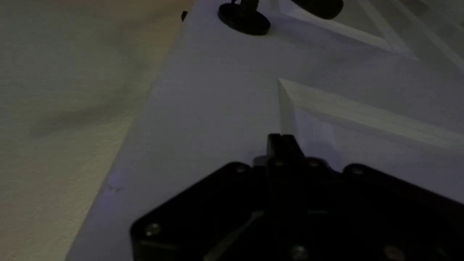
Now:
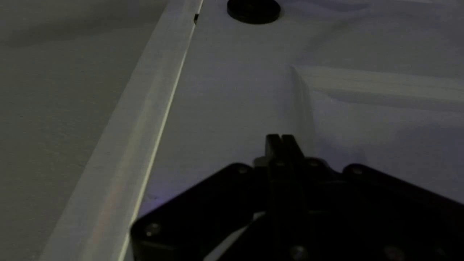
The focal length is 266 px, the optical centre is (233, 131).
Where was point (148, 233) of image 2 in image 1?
on the gripper
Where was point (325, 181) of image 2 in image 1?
on the gripper
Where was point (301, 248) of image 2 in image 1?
on the gripper
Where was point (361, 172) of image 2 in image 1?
on the gripper
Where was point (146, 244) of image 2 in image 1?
on the gripper
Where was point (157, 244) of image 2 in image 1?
on the gripper
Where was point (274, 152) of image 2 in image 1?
on the gripper
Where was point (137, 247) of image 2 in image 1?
on the gripper
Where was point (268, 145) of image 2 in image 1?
on the gripper
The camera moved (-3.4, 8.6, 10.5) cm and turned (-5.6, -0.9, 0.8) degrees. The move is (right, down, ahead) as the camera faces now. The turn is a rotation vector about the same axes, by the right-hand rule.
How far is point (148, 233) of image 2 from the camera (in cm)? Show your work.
Same point in image 1: it moves with the camera, so can't triangulate
Depth by eye: about 8.4 cm
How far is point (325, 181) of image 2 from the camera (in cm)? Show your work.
Same point in image 1: it moves with the camera, so can't triangulate
Depth by eye: about 11.2 cm
